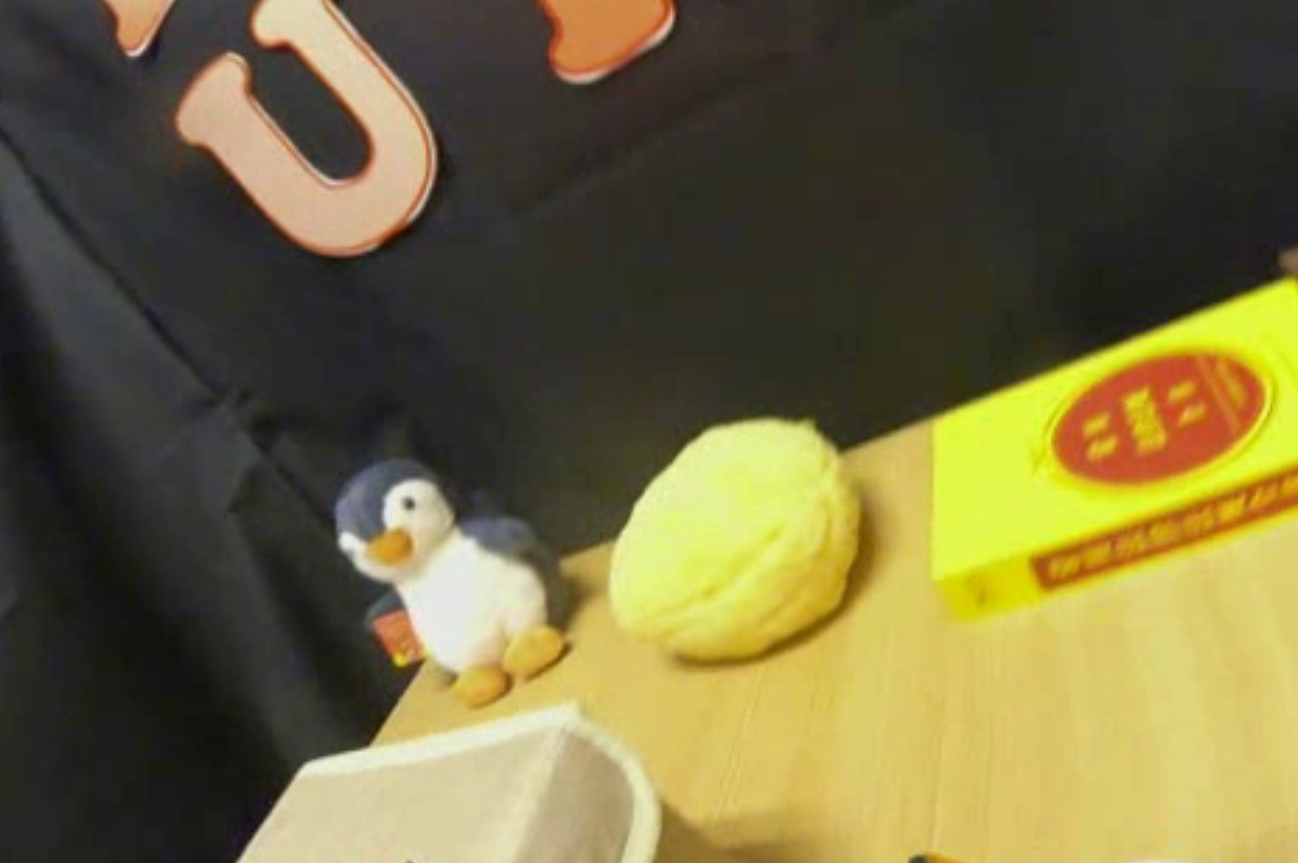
Planning a pinch grasp on the round yellow plush ball: how wide is it, in cm?
16.5
Between the round yellow plush ball and the small penguin plush, which is further from where the shot was taken?
small penguin plush
